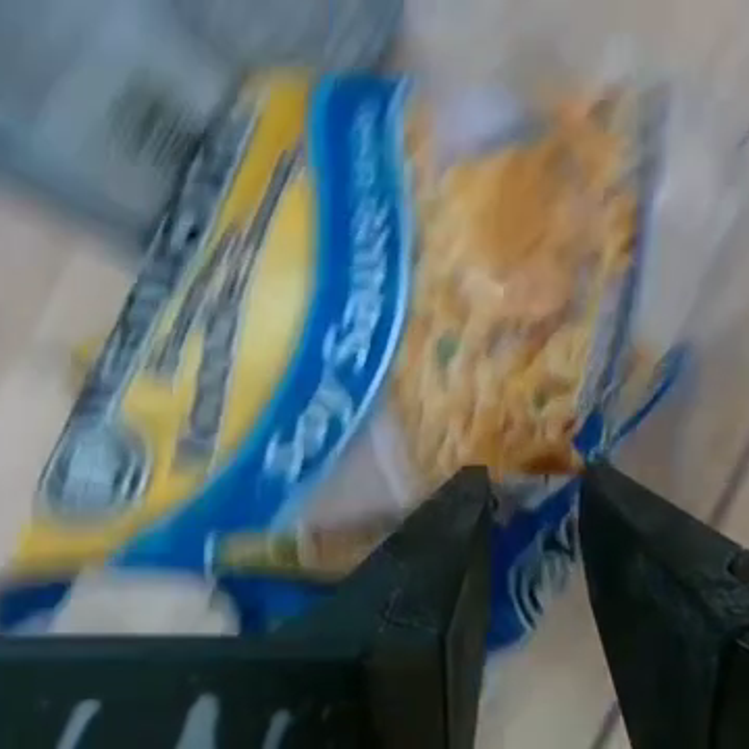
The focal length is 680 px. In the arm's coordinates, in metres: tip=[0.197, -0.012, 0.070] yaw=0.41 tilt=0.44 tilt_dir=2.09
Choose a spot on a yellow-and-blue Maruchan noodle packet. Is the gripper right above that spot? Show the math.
Yellow-and-blue Maruchan noodle packet: pixel (367, 340)
Going straight down, the gripper lands at: (528, 474)
Offset right in the image ~ -0.029 m
Offset up in the image ~ 0.027 m
Image right, in the arm's axes = (cos(yaw), sin(yaw)) = (cos(0.41), sin(0.41)) = (0.917, 0.399)
Image up, in the arm's axes = (-sin(yaw), cos(yaw)) = (-0.399, 0.917)
Move = offset right * image right + offset up * image up = -0.029 * (0.917, 0.399) + 0.027 * (-0.399, 0.917) = (-0.037, 0.013) m
New position = tip + move = (0.197, -0.012) + (-0.037, 0.013) = (0.160, 0.001) m
Distance to move = sqrt((-0.037)**2 + 0.013**2) = 0.039 m
Lined up (within 0.02 m)? 0.039 >= 0.02, so no
